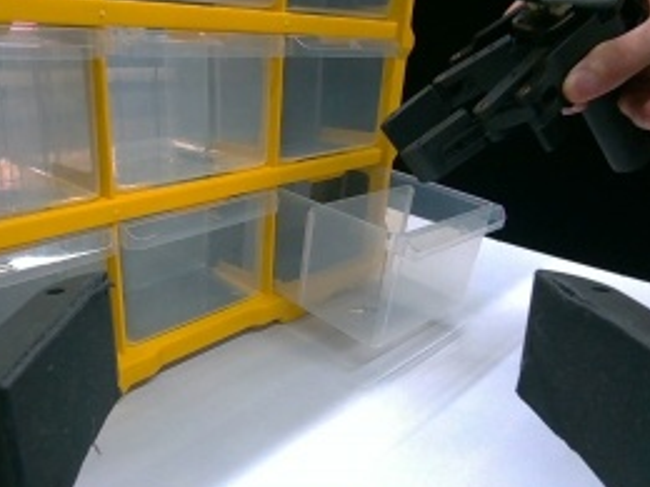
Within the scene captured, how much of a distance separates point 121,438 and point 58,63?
0.192 metres

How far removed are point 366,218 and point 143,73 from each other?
0.603 ft

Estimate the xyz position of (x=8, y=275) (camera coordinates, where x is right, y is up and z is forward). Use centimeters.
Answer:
(-14.4, -1.5, 23.4)

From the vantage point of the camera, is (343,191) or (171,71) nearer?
(171,71)

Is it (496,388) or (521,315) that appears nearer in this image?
(496,388)

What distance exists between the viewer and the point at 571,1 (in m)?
0.281

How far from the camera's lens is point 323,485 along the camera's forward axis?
268 millimetres

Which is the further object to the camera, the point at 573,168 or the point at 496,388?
the point at 573,168

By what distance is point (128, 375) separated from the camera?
0.304 m

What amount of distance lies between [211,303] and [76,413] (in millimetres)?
287

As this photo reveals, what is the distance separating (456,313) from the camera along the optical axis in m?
0.459

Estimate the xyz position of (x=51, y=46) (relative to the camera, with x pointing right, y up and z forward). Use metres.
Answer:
(-0.118, 0.085, 0.227)

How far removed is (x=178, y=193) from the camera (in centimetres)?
30.2

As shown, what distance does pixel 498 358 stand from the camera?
401mm

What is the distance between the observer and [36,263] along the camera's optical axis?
0.243 m

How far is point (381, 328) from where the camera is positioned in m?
0.341

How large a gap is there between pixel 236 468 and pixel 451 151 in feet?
0.676
